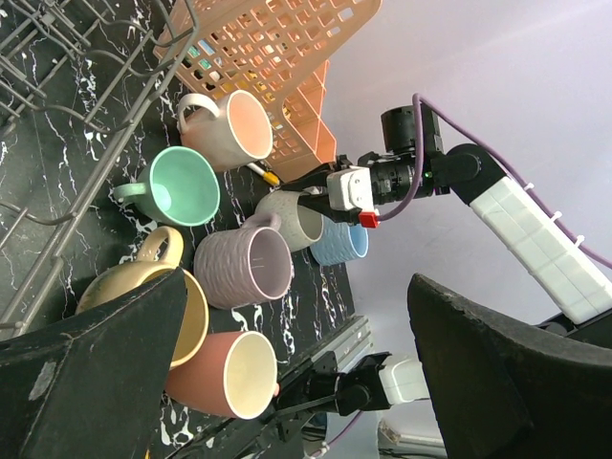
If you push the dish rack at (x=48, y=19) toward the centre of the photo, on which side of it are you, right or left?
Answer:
left
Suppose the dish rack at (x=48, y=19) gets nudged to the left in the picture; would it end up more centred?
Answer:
no
